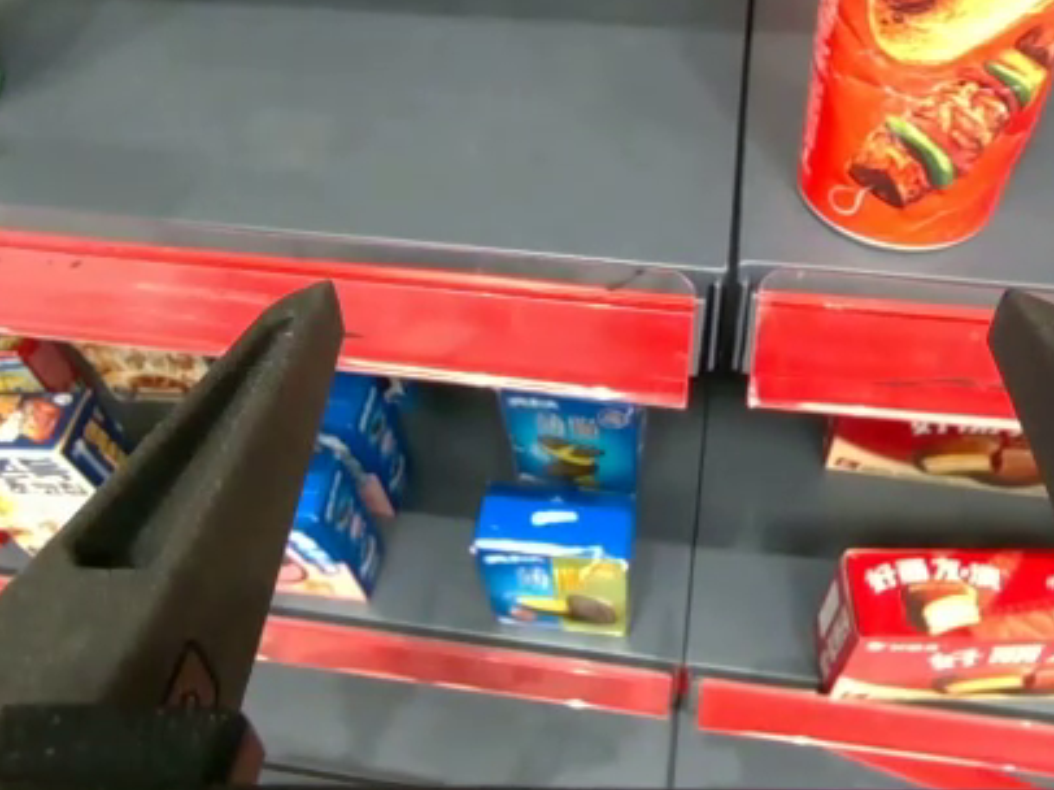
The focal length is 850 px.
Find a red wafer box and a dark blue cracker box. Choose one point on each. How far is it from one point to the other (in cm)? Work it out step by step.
Red wafer box: pixel (946, 624), depth ≈ 48.6 cm
Dark blue cracker box: pixel (554, 531), depth ≈ 49.8 cm
Offset across the image ≈ 23.2 cm
Depth offset = 49.8 - 48.6 = 1.2 cm
Distance = √(offset across the image² + depth offset²) = √(23.2² + 1.2²) = 23.2 cm
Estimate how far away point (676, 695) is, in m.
0.562
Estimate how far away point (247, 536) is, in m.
0.091
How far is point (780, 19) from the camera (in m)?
0.353
